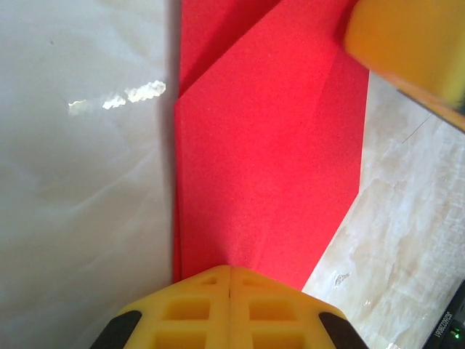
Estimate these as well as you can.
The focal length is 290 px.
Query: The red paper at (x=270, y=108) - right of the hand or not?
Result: Yes.
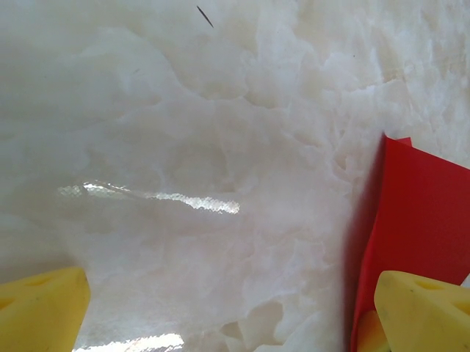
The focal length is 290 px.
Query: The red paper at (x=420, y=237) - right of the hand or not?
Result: Yes.
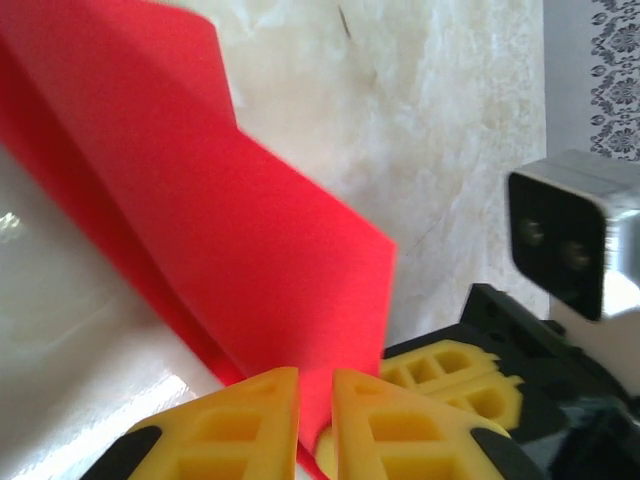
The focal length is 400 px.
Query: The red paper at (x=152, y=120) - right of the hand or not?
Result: No.
